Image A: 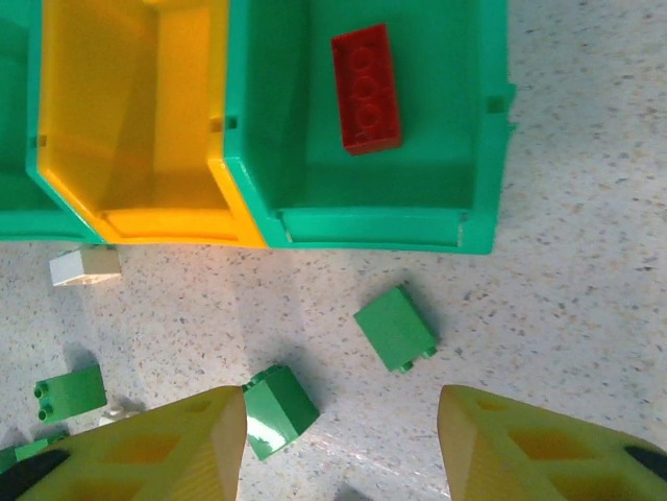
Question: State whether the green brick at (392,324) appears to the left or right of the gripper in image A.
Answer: right

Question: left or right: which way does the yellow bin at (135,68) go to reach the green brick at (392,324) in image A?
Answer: right

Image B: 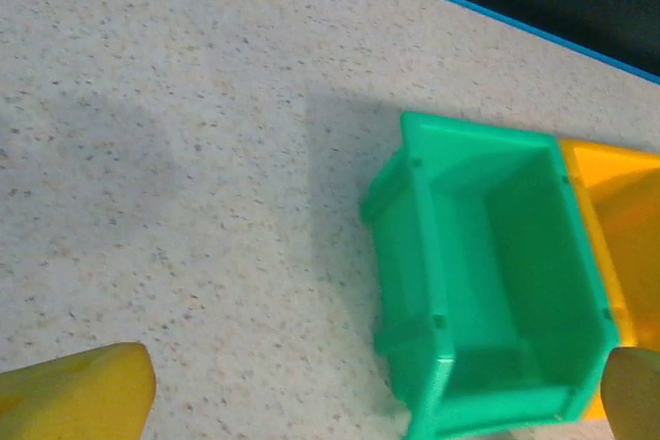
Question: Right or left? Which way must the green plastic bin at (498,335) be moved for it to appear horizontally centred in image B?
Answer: left

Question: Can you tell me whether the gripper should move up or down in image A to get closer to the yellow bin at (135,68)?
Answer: up

